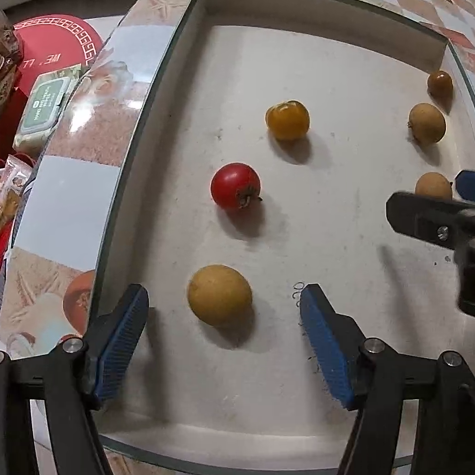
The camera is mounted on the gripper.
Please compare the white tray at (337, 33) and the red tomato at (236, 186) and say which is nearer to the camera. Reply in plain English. Weighing the white tray at (337, 33) against the red tomato at (236, 186) for camera distance, the nearer is the red tomato.
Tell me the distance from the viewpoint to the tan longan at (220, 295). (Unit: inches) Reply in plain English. From the viewpoint of this photo, the tan longan at (220, 295) is 4.2 in away.
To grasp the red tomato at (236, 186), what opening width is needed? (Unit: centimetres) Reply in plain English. The physical width of the red tomato at (236, 186) comes out to 2.3 cm.
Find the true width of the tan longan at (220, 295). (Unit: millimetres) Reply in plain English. From the image, the width of the tan longan at (220, 295) is estimated at 26 mm.
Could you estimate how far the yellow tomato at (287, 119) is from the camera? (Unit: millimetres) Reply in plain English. The yellow tomato at (287, 119) sits 134 mm from the camera.
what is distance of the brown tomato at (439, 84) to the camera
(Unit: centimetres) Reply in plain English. The z-distance from the camera to the brown tomato at (439, 84) is 15.3 cm.
